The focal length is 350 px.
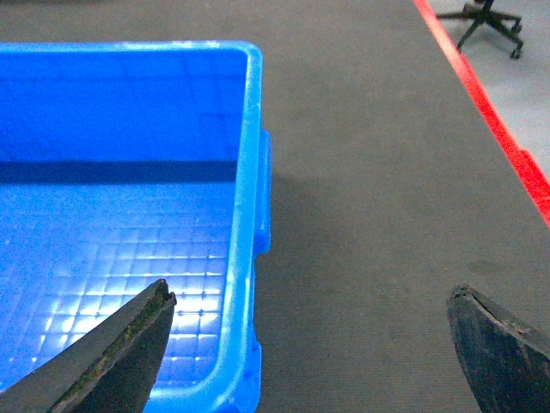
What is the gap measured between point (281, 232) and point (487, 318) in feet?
1.08

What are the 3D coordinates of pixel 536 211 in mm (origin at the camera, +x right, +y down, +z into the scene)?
(326, -3, 440)

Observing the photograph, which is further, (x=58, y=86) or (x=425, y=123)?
(x=425, y=123)

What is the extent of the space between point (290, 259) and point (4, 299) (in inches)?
11.85

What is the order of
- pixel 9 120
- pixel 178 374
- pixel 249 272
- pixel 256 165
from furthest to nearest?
pixel 9 120 → pixel 178 374 → pixel 256 165 → pixel 249 272

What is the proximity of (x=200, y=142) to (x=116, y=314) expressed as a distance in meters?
0.37

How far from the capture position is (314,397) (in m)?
0.30

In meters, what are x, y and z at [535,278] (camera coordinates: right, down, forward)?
(0.280, 0.072, 0.380)

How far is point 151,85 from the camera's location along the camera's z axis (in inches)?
14.19

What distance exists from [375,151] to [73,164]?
0.42 meters

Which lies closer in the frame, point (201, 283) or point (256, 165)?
point (256, 165)

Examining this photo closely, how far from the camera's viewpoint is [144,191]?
1.420 ft

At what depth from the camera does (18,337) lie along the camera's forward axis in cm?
33.0

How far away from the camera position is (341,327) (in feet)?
1.13

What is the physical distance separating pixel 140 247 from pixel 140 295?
319mm

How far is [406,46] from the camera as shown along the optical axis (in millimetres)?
697

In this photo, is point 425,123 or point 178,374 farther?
point 425,123

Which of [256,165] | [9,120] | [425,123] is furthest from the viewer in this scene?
[425,123]

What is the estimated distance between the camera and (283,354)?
1.070 ft

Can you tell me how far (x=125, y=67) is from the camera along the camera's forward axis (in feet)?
1.13

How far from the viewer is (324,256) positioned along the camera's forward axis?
39.2cm

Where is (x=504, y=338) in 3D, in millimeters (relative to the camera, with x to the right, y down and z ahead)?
(51, 29, 78)

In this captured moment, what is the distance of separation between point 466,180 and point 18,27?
91.3 centimetres
